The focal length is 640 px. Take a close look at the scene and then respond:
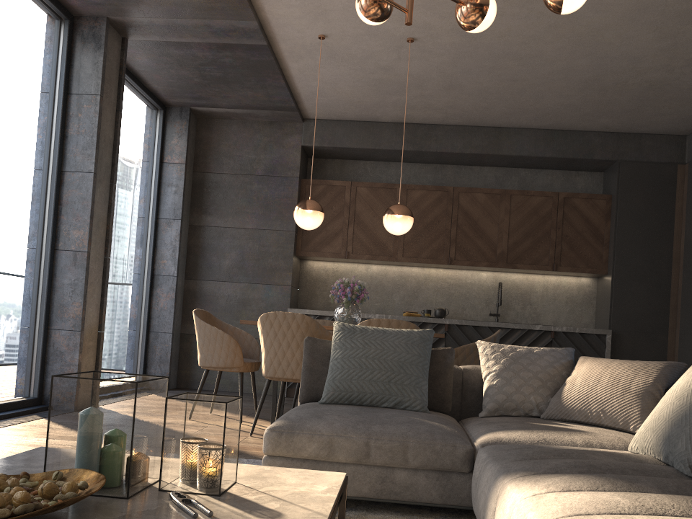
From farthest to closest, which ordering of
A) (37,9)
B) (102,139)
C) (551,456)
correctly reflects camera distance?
(102,139), (37,9), (551,456)

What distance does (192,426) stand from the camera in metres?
1.47

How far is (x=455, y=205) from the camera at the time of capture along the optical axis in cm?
705

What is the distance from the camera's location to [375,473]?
245 cm

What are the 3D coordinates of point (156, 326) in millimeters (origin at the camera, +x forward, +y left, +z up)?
(6694, 1992, -703)

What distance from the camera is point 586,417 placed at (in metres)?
2.80

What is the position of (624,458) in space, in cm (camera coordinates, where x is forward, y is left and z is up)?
(199, -90, -64)

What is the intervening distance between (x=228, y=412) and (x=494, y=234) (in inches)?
230

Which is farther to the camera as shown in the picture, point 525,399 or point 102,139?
point 102,139

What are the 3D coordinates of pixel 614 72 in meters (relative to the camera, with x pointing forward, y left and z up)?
(5.45, -2.24, 1.56)

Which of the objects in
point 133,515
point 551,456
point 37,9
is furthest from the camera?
point 37,9

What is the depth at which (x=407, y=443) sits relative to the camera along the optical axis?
8.03 feet

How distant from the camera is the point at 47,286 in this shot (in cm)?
479

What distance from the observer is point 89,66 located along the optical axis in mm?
5025

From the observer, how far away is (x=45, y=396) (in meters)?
4.74

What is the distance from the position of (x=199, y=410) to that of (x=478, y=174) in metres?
6.37

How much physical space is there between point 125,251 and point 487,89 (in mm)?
3737

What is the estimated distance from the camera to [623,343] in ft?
21.5

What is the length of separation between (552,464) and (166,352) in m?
5.43

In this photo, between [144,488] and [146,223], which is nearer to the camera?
[144,488]

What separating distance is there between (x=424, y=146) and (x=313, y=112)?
125cm

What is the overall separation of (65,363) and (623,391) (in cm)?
389

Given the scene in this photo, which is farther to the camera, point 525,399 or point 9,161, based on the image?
point 9,161
